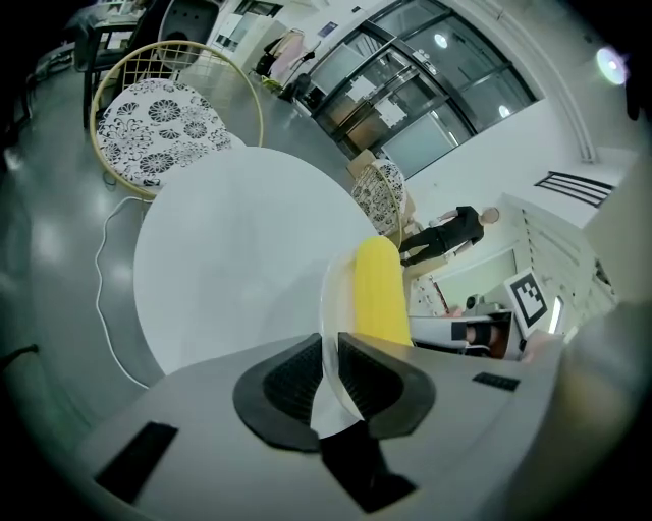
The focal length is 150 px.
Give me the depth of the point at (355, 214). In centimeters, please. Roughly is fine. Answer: 40 centimeters.
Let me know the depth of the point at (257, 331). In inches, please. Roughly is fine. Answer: 5 inches.
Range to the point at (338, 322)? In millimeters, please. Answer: 128 millimeters.
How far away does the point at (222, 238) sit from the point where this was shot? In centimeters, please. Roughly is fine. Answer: 14 centimeters.
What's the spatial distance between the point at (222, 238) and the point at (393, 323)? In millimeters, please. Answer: 191 millimeters.
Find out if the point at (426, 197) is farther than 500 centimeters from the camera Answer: No.
